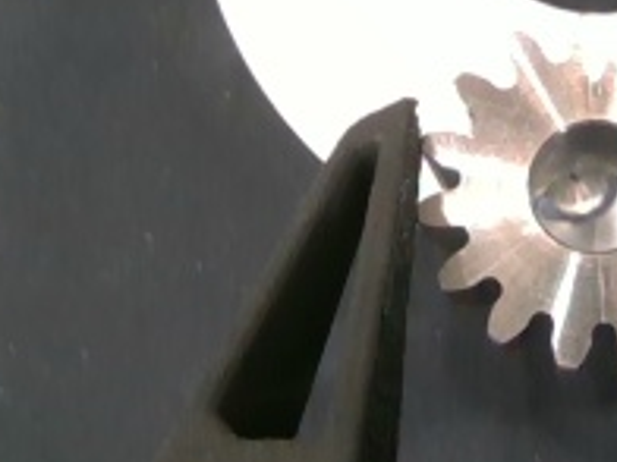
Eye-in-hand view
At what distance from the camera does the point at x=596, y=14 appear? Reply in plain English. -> Depth: 169mm.
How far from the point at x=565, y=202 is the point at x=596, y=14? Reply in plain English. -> 62mm or so.
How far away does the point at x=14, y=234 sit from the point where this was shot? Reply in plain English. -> About 186mm from the camera.
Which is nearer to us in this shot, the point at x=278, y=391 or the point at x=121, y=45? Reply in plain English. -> Should be the point at x=278, y=391.
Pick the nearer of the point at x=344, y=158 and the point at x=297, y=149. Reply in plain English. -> The point at x=344, y=158 is nearer the lens.
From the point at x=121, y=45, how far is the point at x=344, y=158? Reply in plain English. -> It's about 86mm.
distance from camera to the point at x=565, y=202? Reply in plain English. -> Looks like 120mm.
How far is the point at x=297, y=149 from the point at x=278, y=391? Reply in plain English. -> That's roughly 94mm.
